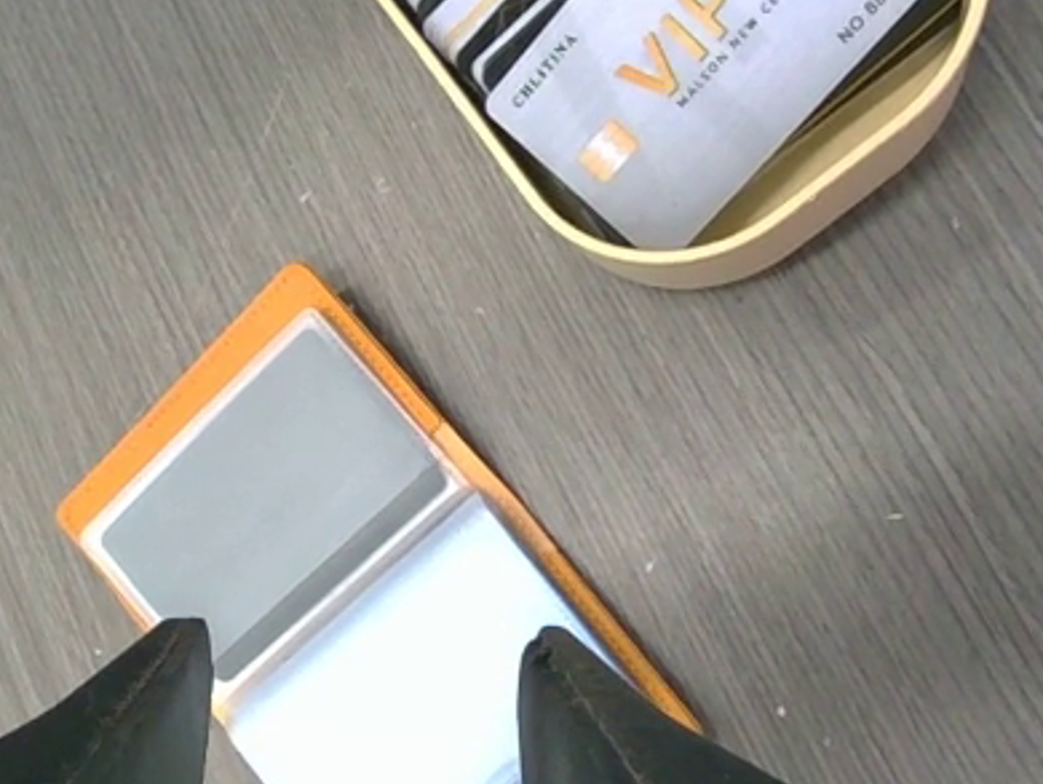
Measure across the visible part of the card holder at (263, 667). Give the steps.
Actual span ≈ 9.9 cm
Edges: (218, 717), (506, 487)
Span in the image = √((506 − 218)² + (717 − 487)²) = 369 px
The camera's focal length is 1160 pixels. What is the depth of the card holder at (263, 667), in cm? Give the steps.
Depth = focal length × actual span ÷ span in the image = 1160 × 9.9 ÷ 369 = 31.1 cm
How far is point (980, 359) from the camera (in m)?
0.25
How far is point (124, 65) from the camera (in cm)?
34.0
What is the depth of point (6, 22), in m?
0.36
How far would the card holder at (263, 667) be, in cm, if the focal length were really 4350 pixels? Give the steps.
Depth = focal length × actual span ÷ span in the image = 4350 × 9.9 ÷ 369 = 116.7 cm
